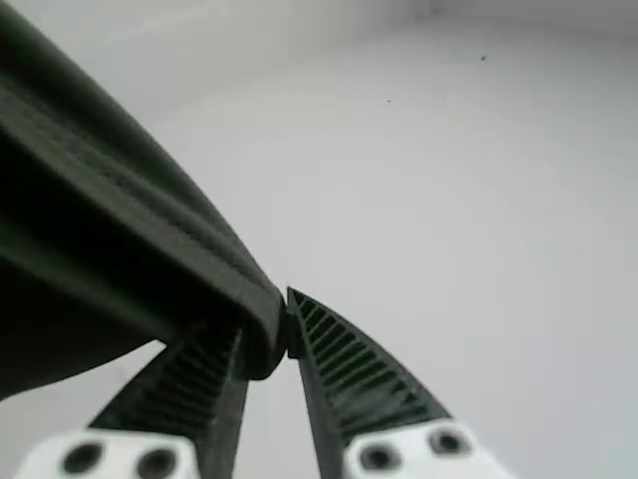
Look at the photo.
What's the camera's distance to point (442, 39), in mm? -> Its depth is about 788 mm.
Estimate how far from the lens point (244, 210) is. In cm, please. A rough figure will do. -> Point (244, 210) sits about 48 cm away.
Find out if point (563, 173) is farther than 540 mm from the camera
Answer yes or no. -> no
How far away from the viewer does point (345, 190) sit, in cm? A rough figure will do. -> The depth is 47 cm.
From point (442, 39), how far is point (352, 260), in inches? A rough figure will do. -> roughly 23 in
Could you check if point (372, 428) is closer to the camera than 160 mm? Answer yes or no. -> yes
